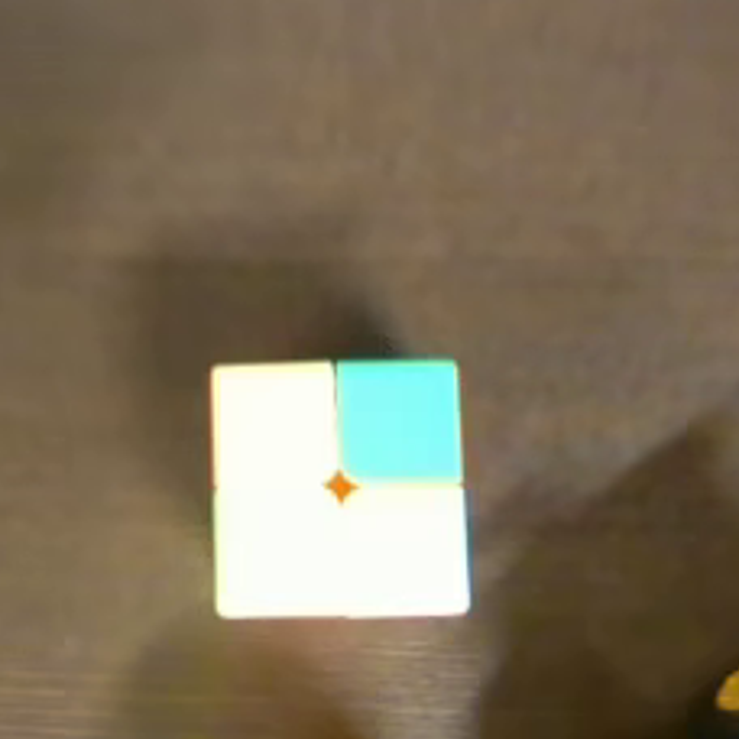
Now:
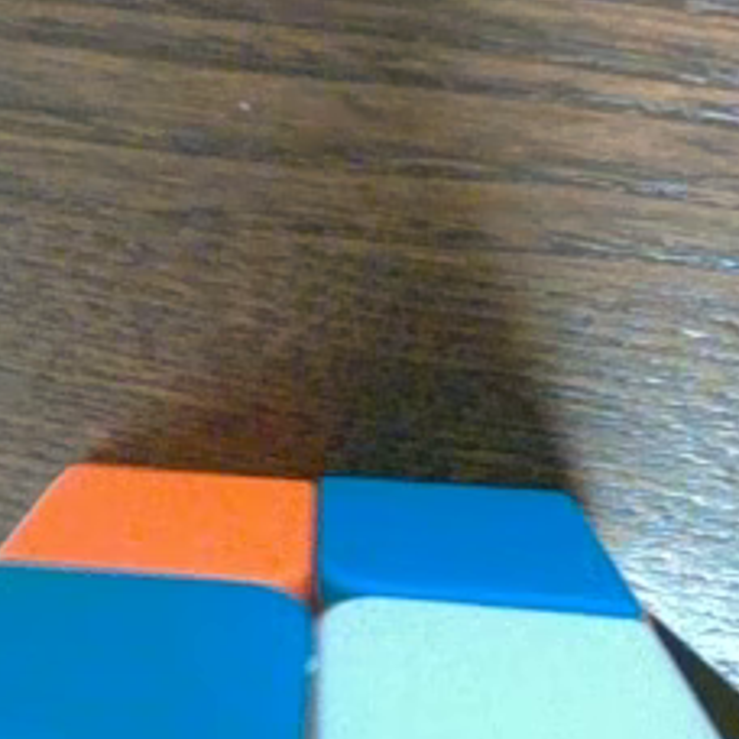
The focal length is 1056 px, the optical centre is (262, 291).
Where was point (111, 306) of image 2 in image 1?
[253, 333]
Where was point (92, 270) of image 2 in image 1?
[244, 320]
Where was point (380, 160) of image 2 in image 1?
[345, 266]
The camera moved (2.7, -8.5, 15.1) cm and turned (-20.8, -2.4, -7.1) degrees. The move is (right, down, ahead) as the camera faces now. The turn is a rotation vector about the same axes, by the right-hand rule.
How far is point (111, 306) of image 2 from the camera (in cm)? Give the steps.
Same point in image 1: (253, 333)
Lens distortion: small
Corrected for the turn = (253, 333) rotated by (20.8, 2.4, 7.1) degrees = (318, -61)
Parallax in y = -61 - 306 = -367 px
Pixels from centre = -61 - 291 = -352 px
Depth = (focal length * move down - pixels from centre * move ahead) / parallax = (1056 * (-8.5) - (-352) * 15.1) / (-367) = (-8976 - (-5315.2)) / (-367) = -3660.8 / (-367) = 10.0 cm
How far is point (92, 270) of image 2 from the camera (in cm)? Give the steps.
Same point in image 1: (244, 320)
Lens distortion: small
Corrected for the turn = (244, 320) rotated by (20.8, 2.4, 7.1) degrees = (310, -76)
Parallax in y = -76 - 270 = -346 px
Pixels from centre = -76 - 291 = -367 px
Depth = (focal length * move down - pixels from centre * move ahead) / parallax = (1056 * (-8.5) - (-367) * 15.1) / (-346) = (-8976 - (-5541.7)) / (-346) = -3434.3 / (-346) = 9.9 cm
